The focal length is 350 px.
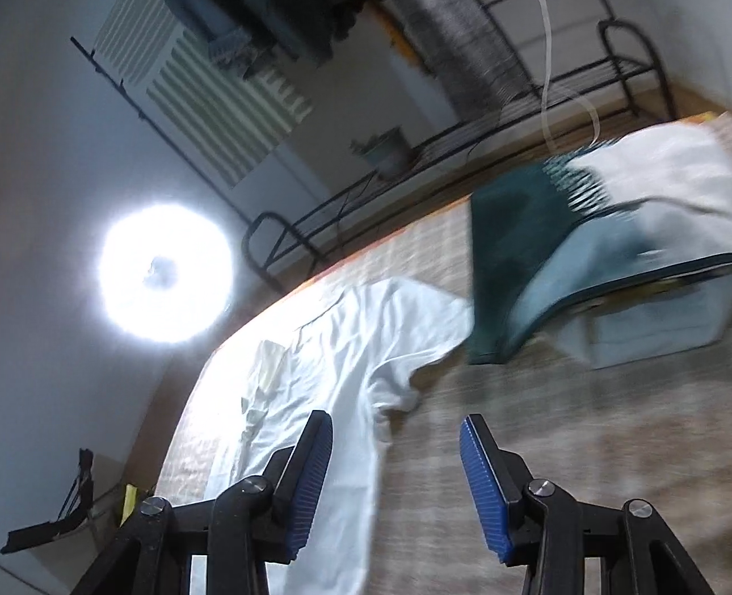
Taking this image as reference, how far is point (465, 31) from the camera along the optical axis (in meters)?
0.556

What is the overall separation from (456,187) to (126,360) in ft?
7.669

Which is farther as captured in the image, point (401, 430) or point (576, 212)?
point (401, 430)

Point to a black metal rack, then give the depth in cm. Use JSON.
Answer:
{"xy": [530, 110], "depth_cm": 76.9}

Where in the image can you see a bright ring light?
(165,273)

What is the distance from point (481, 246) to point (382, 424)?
0.555ft

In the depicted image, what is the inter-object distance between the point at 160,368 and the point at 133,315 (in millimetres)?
1938

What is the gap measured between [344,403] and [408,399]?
0.275 feet

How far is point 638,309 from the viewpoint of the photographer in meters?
0.173

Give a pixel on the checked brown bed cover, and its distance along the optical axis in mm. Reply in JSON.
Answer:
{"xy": [643, 473], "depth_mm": 127}

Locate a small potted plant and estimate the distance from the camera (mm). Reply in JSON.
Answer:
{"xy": [388, 153], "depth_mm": 957}

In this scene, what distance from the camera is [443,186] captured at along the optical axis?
1.239 m

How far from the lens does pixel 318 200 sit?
1585 millimetres

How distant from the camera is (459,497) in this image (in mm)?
196

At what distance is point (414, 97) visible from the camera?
119.9cm

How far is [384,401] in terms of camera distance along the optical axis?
282mm

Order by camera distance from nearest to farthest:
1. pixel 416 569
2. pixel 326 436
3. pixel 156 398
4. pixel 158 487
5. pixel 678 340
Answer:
pixel 326 436, pixel 678 340, pixel 416 569, pixel 158 487, pixel 156 398

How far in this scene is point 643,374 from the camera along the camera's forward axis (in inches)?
6.37

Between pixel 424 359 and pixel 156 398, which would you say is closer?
pixel 424 359

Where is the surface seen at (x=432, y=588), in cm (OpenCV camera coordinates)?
(3.8, 17.9, 15.8)

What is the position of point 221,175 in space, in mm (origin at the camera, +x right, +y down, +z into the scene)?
(-506, -433, 1098)
